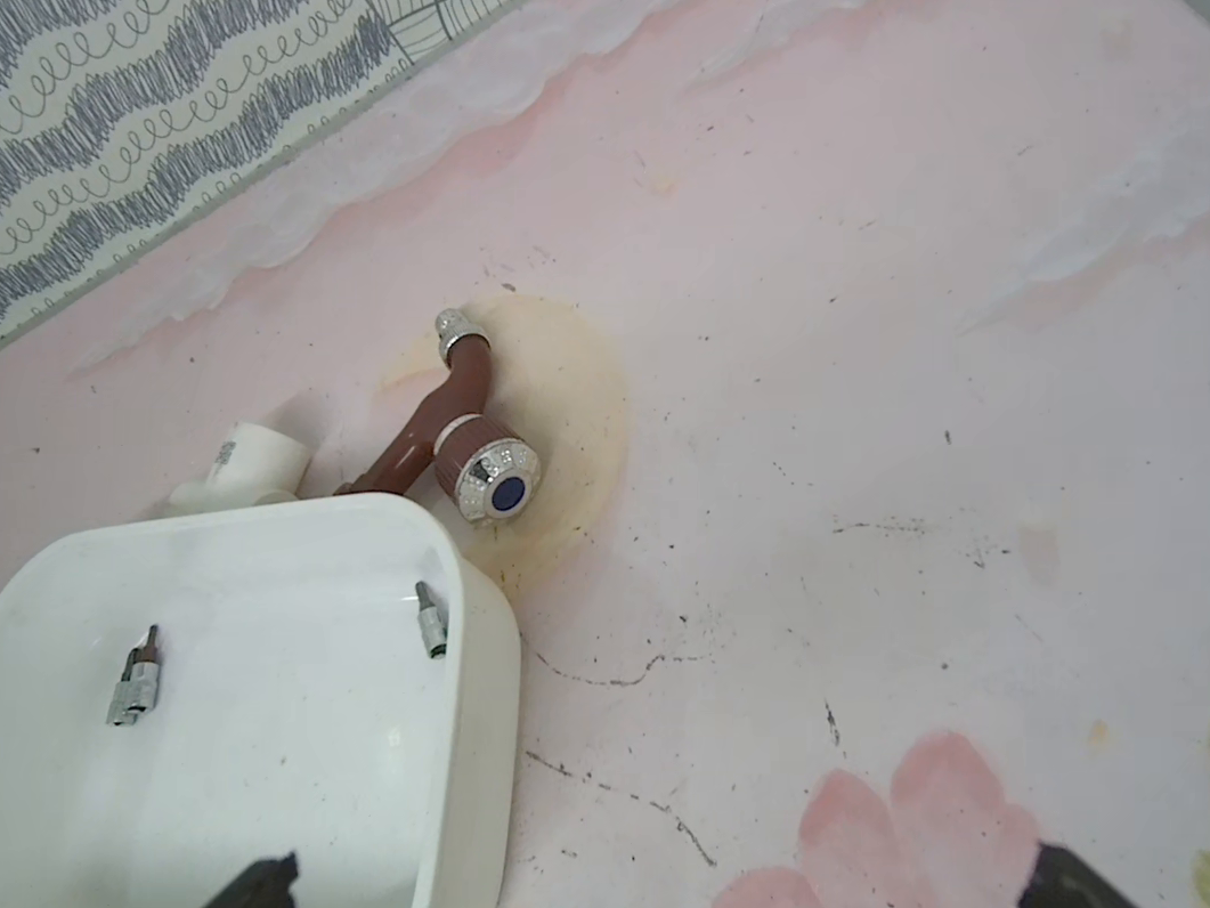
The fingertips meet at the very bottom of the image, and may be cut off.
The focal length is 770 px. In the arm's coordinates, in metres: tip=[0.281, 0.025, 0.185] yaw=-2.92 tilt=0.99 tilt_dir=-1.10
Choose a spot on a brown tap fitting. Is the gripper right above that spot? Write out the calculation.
Brown tap fitting: at (469, 429)
Spot straight below the gripper: (846, 891)
Gap right in the picture ~ -0.129 m
Gap up in the picture ~ 0.155 m
Picture right, in the arm's axes = (cos(yaw), sin(yaw)) = (cos(-2.92), sin(-2.92)) = (-0.976, -0.220)
Picture up, in the arm's axes = (-sin(yaw), cos(yaw)) = (0.220, -0.976)
Move = gap right * picture right + gap up * picture up = -0.129 * (-0.976, -0.220) + 0.155 * (0.220, -0.976) = (0.160, -0.123) m
New position = tip + move = (0.281, 0.025) + (0.160, -0.123) = (0.441, -0.098) m
Length of the move = sqrt(0.160**2 + (-0.123)**2) = 0.202 m
Lined up (within 0.02 m)? 0.202 >= 0.02, so no
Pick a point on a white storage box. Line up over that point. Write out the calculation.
White storage box: at (180, 794)
Spot straight below the gripper: (846, 891)
Gap right in the picture ~ -0.281 m
Gap up in the picture ~ 0.032 m
Picture right, in the arm's axes = (cos(yaw), sin(yaw)) = (cos(-2.92), sin(-2.92)) = (-0.976, -0.220)
Picture up, in the arm's axes = (-sin(yaw), cos(yaw)) = (0.220, -0.976)
Move = gap right * picture right + gap up * picture up = -0.281 * (-0.976, -0.220) + 0.032 * (0.220, -0.976) = (0.281, 0.031) m
New position = tip + move = (0.281, 0.025) + (0.281, 0.031) = (0.562, 0.056) m
Length of the move = sqrt(0.281**2 + 0.031**2) = 0.283 m
Lined up to begin with (within 0.02 m)? 0.283 >= 0.02, so no
